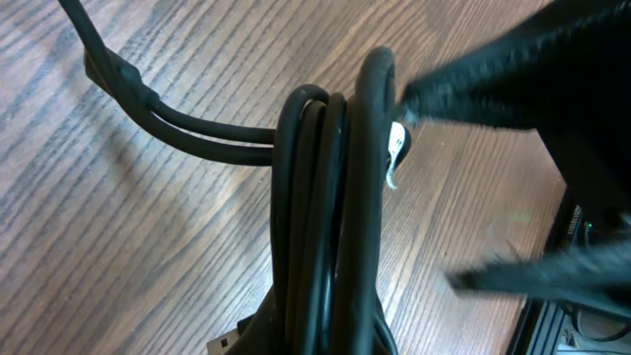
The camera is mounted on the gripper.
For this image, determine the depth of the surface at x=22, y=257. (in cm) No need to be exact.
around 16 cm
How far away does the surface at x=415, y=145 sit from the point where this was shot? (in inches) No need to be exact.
around 12 in
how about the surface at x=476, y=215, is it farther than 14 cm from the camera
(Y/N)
Y
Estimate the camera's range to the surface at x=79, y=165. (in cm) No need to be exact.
around 17 cm
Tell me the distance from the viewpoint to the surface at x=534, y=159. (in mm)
around 398 mm
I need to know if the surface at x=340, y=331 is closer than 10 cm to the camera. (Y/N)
Y
